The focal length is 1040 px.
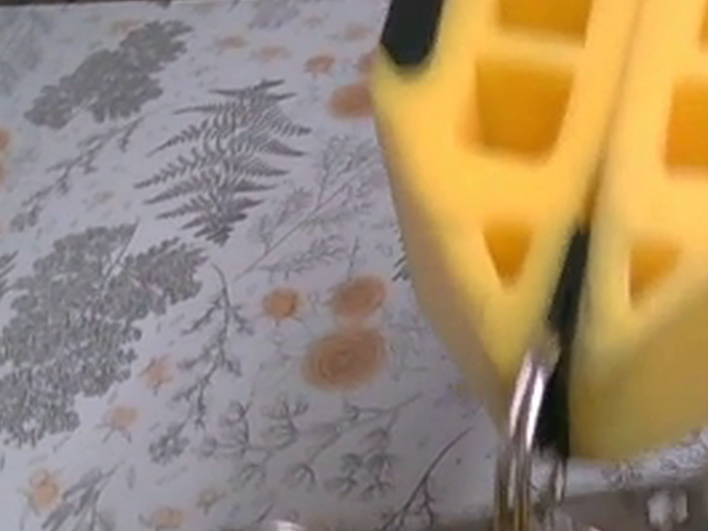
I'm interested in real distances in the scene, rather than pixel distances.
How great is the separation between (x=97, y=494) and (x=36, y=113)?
13.48 inches

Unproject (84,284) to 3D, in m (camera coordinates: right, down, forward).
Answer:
(-0.138, 0.012, 0.584)

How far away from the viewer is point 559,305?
0.300ft

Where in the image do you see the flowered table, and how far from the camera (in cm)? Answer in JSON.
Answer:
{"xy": [14, 300], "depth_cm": 58.8}

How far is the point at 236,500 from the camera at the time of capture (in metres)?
0.446

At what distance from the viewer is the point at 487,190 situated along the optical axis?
9.8 cm

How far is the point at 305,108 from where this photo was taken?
666mm

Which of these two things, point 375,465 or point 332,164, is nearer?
point 375,465

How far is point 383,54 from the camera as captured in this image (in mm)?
107

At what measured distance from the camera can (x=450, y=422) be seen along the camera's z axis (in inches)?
17.56

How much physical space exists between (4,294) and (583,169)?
538 millimetres

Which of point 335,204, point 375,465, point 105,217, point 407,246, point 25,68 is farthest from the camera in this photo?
point 25,68

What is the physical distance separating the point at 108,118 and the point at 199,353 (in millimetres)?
242

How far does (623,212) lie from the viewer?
9.2 centimetres

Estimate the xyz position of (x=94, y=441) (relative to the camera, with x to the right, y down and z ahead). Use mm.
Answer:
(-115, 81, 493)

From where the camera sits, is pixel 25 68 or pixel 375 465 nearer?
pixel 375 465

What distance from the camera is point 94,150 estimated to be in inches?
26.86

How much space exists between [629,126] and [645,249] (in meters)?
0.012
